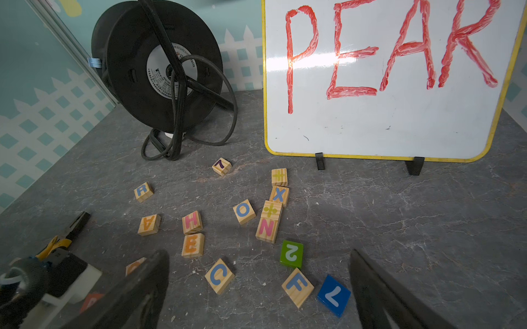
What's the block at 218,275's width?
approx. 1.3 in

